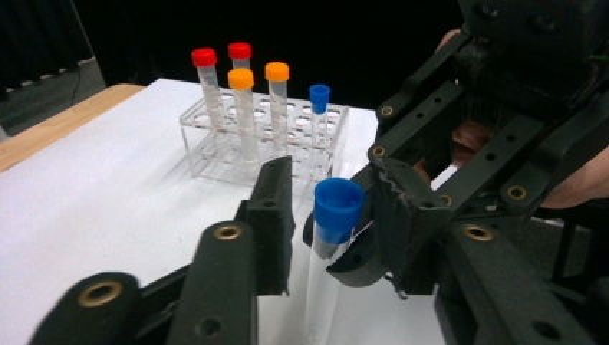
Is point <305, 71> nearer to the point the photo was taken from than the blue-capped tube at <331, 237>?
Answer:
no
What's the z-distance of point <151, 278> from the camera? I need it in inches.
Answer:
about 9.7 in
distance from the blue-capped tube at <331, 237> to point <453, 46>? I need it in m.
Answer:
about 0.106 m
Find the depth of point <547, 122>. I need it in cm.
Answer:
about 11.2 cm
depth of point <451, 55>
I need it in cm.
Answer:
about 14.1 cm
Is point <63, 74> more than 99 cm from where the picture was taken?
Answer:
yes
